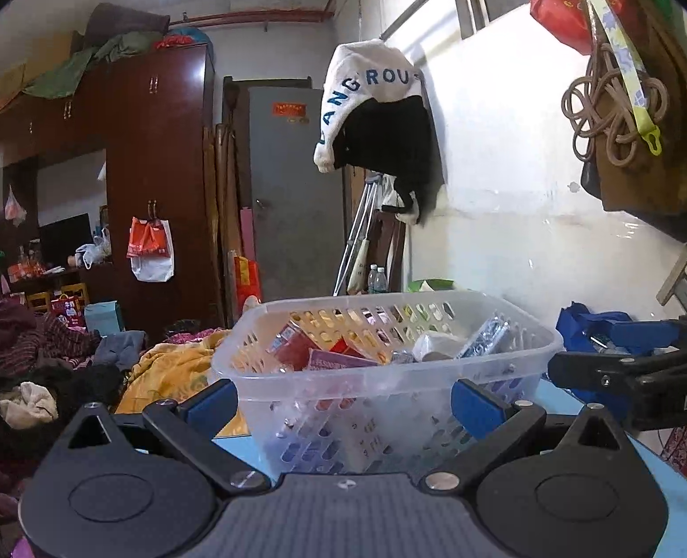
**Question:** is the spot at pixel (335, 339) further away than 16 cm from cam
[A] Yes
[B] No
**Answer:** [A] Yes

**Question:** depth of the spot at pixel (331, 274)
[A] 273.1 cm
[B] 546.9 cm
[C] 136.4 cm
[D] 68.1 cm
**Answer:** [A] 273.1 cm

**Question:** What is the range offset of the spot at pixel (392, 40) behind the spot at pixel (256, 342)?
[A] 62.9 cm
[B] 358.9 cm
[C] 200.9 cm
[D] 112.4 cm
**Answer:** [D] 112.4 cm

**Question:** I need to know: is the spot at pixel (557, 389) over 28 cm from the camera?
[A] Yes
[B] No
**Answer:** [A] Yes

